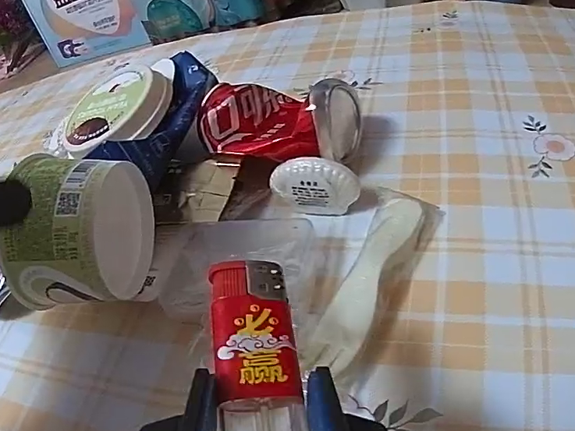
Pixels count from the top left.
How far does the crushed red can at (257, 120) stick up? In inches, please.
2.1 inches
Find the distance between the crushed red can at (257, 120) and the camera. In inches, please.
12.4 inches
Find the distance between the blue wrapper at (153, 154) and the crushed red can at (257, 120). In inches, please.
3.3 inches
